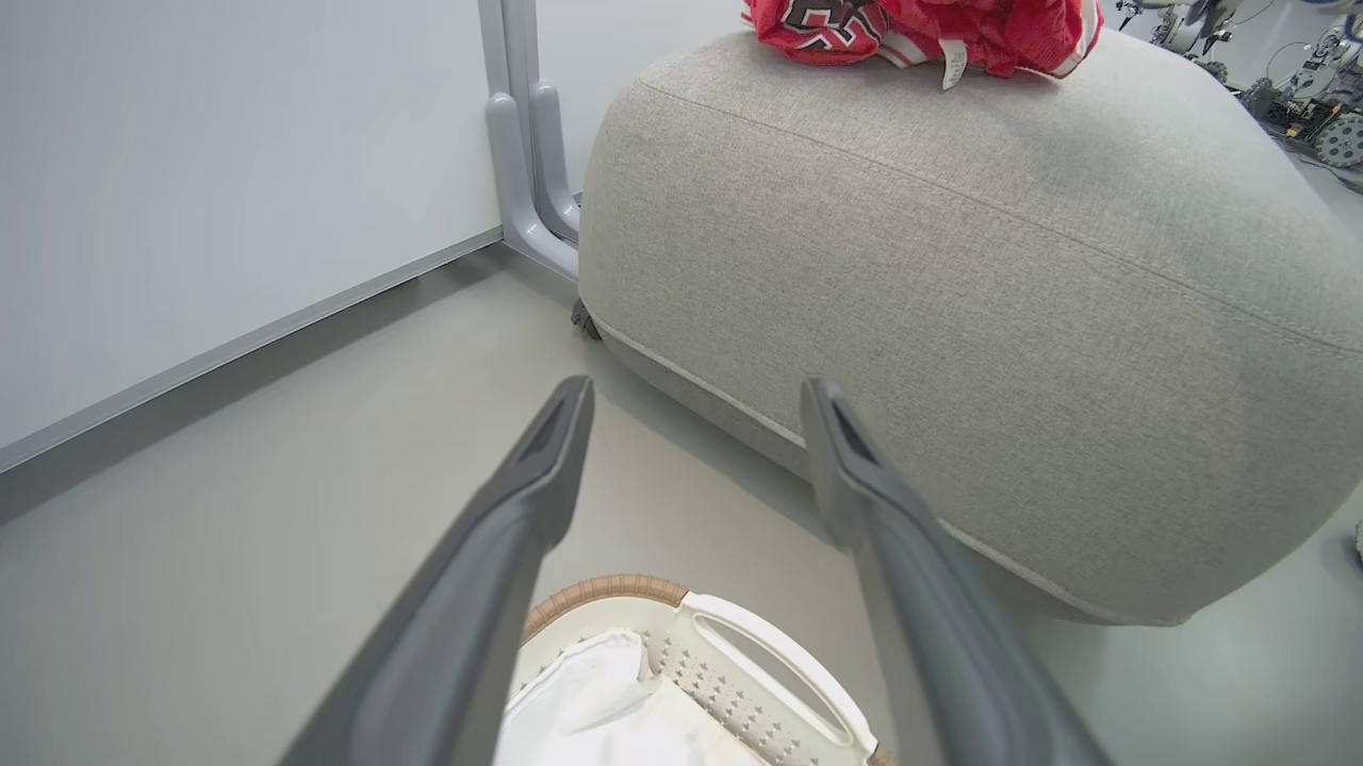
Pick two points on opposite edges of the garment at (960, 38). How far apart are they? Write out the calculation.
True size ~ 22.8 cm
Opposite edges: (759, 38), (1096, 38)
Apparent size = 1096 - 759 = 337 px
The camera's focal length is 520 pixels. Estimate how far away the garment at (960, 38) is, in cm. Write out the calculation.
Distance from the camera = focal length * true size / apparent size = 520 * 22.8 / 337 = 35.2 cm
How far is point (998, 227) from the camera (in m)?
0.30
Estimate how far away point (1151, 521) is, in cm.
30.5
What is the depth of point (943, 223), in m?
0.32
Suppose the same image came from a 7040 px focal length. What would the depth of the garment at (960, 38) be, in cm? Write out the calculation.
Distance from the camera = focal length * true size / apparent size = 7040 * 22.8 / 337 = 476.3 cm
